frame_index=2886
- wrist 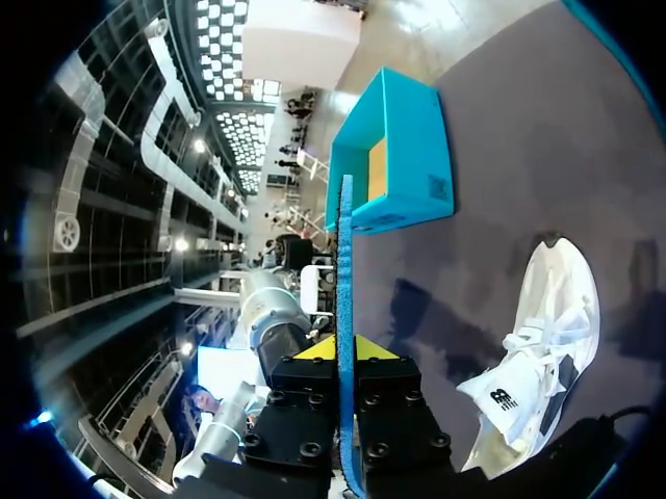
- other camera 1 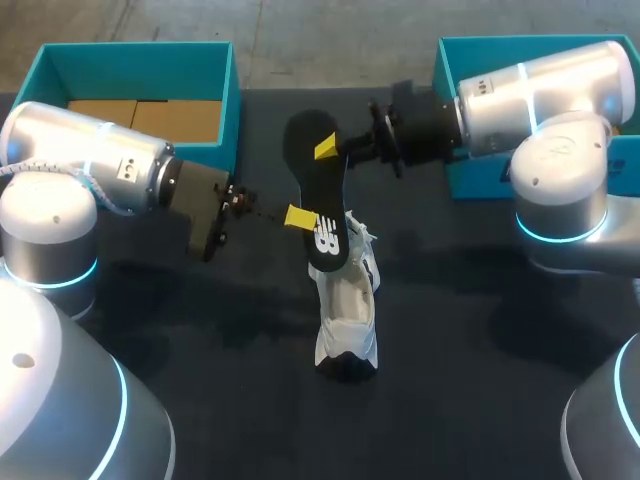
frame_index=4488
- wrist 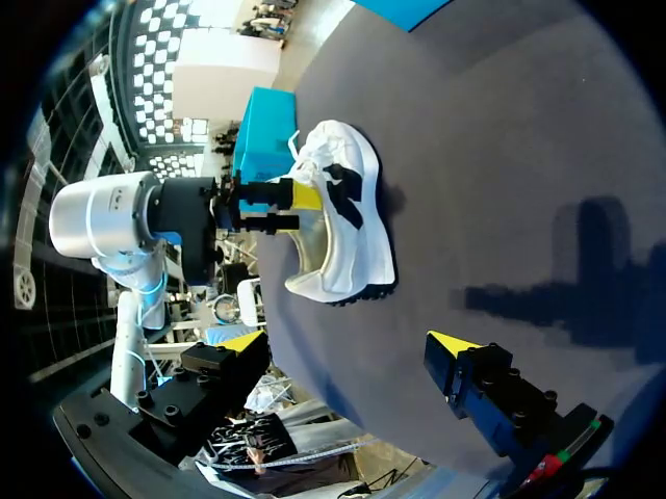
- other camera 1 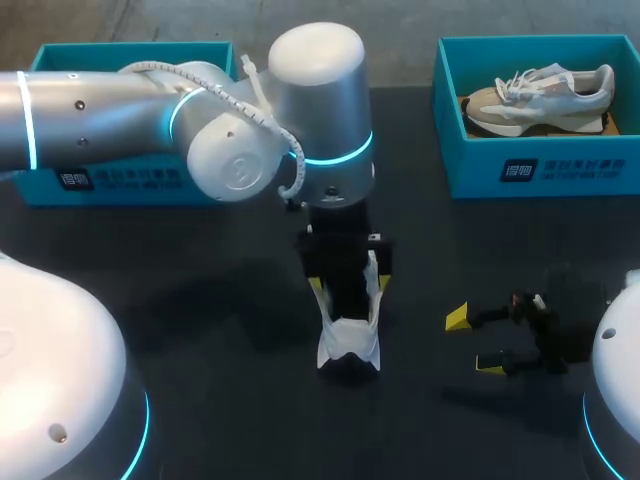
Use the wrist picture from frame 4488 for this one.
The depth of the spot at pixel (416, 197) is 23.7 centimeters.
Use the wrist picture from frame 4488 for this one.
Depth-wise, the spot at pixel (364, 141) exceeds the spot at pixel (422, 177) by 6.0 centimeters.
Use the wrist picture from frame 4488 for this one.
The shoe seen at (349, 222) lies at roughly 25.5 centimeters from the camera.
